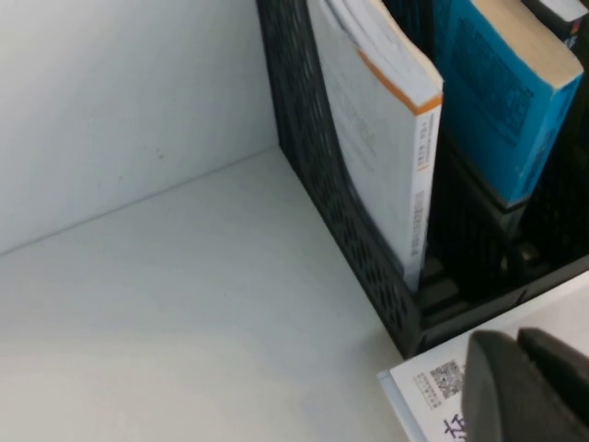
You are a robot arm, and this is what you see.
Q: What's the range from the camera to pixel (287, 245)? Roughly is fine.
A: Roughly 21 inches.
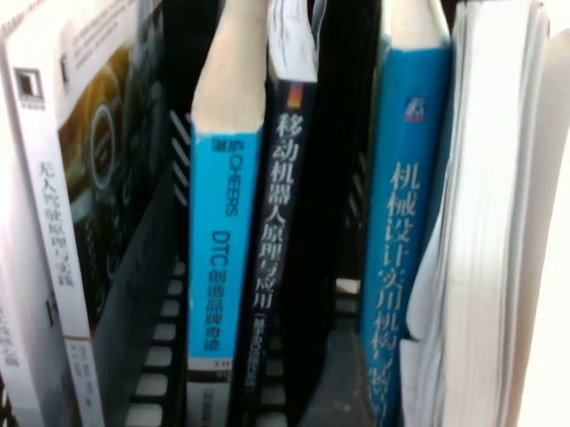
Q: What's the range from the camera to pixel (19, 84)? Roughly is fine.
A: Roughly 7 inches.
